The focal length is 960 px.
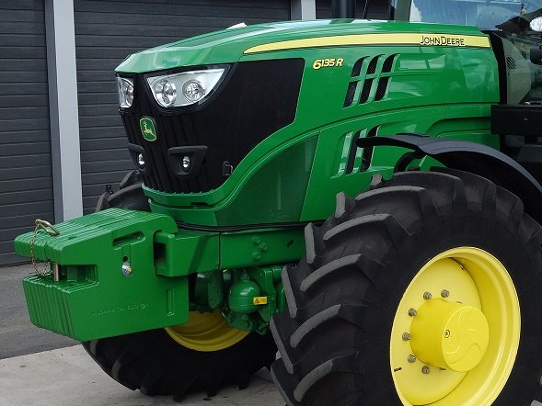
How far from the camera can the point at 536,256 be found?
363 cm

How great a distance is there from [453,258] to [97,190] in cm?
656

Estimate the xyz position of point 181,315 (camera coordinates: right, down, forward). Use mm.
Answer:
(-342, 439, 3854)

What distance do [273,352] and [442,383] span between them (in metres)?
1.46

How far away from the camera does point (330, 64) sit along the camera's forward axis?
376 centimetres

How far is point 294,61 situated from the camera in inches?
147

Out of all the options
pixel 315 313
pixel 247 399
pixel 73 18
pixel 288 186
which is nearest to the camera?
pixel 315 313

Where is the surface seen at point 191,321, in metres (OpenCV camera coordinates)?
(-0.36, 0.55, 4.63)

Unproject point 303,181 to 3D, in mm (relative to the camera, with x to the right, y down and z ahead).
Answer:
(128, -85, 3783)

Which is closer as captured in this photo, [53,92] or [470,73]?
[470,73]

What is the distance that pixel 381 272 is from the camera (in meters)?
3.23

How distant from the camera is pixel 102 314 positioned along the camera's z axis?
3.68m

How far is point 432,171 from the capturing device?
3.61 m

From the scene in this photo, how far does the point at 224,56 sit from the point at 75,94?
580 centimetres

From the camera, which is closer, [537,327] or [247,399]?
[537,327]

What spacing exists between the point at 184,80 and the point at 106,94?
5995 mm

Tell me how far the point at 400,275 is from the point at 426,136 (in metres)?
0.74

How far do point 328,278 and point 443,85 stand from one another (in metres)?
1.23

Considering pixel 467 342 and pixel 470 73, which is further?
pixel 470 73

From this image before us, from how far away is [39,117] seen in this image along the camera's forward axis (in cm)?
924

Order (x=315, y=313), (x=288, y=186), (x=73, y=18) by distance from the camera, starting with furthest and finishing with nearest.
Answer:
(x=73, y=18) > (x=288, y=186) > (x=315, y=313)

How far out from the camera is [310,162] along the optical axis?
149 inches

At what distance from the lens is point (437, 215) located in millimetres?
3350
